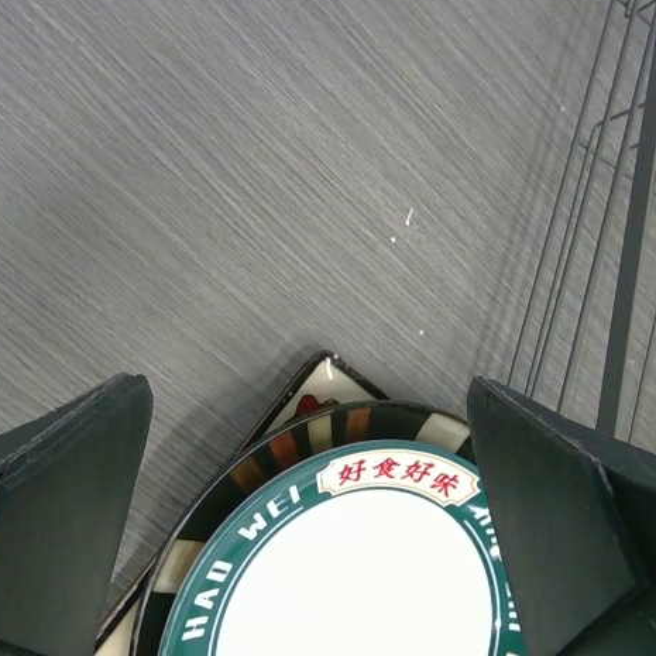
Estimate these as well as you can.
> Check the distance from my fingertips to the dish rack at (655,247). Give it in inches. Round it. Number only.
14
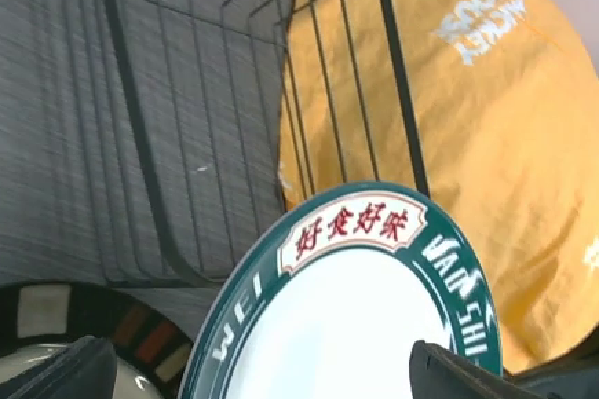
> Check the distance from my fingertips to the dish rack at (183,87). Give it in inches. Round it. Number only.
12
